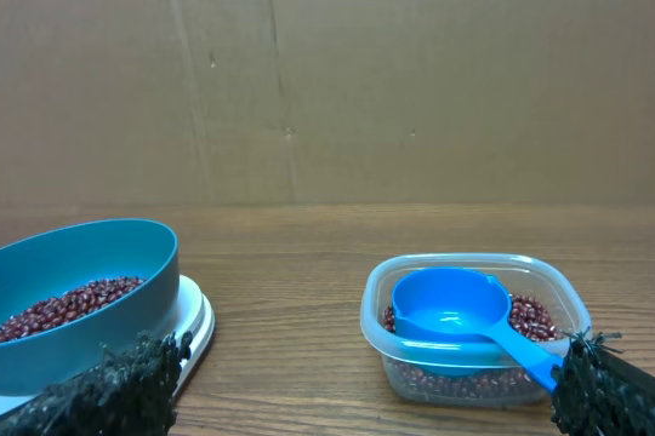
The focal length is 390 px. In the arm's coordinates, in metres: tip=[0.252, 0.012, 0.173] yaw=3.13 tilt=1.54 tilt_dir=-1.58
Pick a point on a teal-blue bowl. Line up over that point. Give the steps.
Teal-blue bowl: at (49, 264)
Spot straight below the gripper: below the picture
Gap right in the picture: about -0.298 m
Gap up in the picture: about 0.223 m
Picture right, in the arm's axes = (cos(yaw), sin(yaw)) = (cos(3.13), sin(3.13)) = (-1.000, 0.012)
Picture up, in the arm's axes = (-sin(yaw), cos(yaw)) = (-0.012, -1.000)
Move = gap right * picture right + gap up * picture up = -0.298 * (-1.000, 0.012) + 0.223 * (-0.012, -1.000) = (0.295, -0.227) m
Goal = tip + move = (0.252, 0.012) + (0.295, -0.227) = (0.547, -0.215) m
Distance to move = sqrt(0.295^2 + (-0.227)^2) = 0.372 m
Lined up to begin with (within 0.02 m)? 0.372 >= 0.02, so no
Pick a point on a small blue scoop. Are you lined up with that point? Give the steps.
Small blue scoop: at (450, 300)
Spot straight below the gripper: below the picture
Gap right in the picture: about 0.059 m
Gap up in the picture: about 0.199 m
Picture right, in the arm's axes = (cos(yaw), sin(yaw)) = (cos(3.13), sin(3.13)) = (-1.000, 0.012)
Picture up, in the arm's axes = (-sin(yaw), cos(yaw)) = (-0.012, -1.000)
Move = gap right * picture right + gap up * picture up = 0.059 * (-1.000, 0.012) + 0.199 * (-0.012, -1.000) = (-0.061, -0.198) m
Goal = tip + move = (0.252, 0.012) + (-0.061, -0.198) = (0.191, -0.186) m
Distance to move = sqrt((-0.061)^2 + (-0.198)^2) = 0.207 m
Lined up (within 0.02 m)? 0.207 >= 0.02, so no
